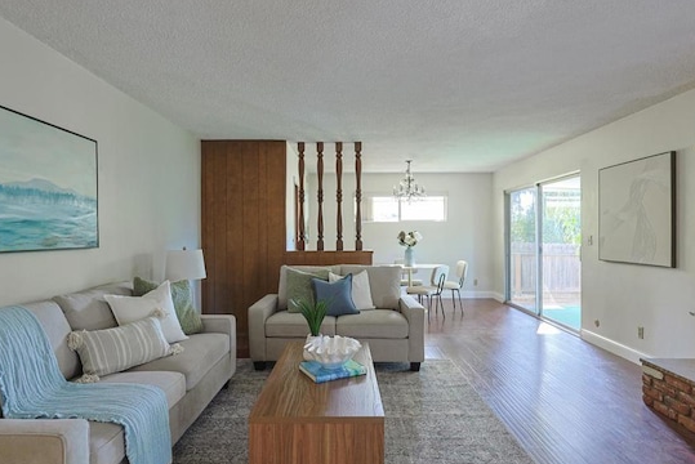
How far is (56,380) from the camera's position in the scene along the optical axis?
83.9 inches

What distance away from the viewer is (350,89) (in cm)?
346

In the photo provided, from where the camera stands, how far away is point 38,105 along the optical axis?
8.54 ft

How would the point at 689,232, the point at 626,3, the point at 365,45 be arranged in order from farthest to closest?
the point at 689,232
the point at 365,45
the point at 626,3

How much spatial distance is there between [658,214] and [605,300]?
1.22m

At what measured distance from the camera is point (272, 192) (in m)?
5.29

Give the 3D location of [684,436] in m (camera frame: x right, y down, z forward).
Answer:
(2.07, 1.26, 2.66)

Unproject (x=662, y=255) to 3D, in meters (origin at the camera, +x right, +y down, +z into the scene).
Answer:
(2.75, 0.21, 3.81)

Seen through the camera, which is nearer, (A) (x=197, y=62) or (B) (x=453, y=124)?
(A) (x=197, y=62)

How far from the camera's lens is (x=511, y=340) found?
16.6 feet

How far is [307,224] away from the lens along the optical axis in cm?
836

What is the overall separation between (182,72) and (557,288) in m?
5.42

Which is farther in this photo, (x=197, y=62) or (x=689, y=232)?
(x=689, y=232)

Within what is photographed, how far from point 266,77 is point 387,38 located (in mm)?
1050

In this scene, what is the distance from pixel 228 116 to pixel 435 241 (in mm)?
5217

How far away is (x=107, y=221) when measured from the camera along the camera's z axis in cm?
335

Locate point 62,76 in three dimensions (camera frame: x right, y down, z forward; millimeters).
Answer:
(-1843, -1002, 2833)

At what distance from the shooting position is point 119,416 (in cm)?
183

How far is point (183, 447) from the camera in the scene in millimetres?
2514

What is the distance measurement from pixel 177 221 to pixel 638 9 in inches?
165

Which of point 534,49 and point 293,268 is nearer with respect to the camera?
point 534,49

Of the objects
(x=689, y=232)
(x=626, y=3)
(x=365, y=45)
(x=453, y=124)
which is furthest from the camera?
(x=453, y=124)

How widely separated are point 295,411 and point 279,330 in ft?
6.78
